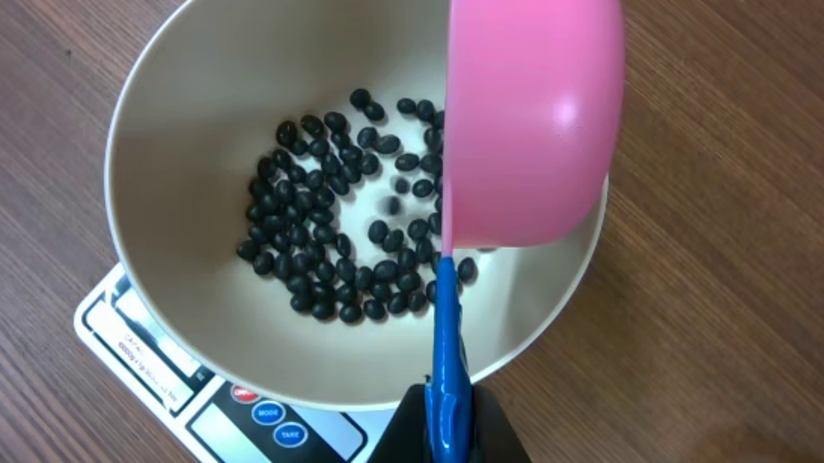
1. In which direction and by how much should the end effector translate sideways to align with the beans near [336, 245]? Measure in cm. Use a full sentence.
Centering the tool tip on the beans near [336, 245] calls for a sideways translation of 5.2 centimetres to the left.
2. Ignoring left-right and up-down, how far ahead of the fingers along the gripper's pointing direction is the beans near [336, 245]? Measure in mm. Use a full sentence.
The beans near [336, 245] lies ahead of the gripper tips, along the gripper axis, by 122 millimetres.
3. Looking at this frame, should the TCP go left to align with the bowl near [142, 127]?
Yes.
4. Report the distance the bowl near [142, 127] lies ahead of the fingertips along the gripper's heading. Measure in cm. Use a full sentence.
The bowl near [142, 127] lies ahead of the gripper tips, along the gripper axis, by 9.5 centimetres.
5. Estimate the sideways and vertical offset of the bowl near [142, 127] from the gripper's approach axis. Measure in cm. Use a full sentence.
Move the gripper 10.7 centimetres to the left and 3.4 centimetres up.
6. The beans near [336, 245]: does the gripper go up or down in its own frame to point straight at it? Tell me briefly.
It's down in the gripper's frame.
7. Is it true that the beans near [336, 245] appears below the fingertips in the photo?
No.
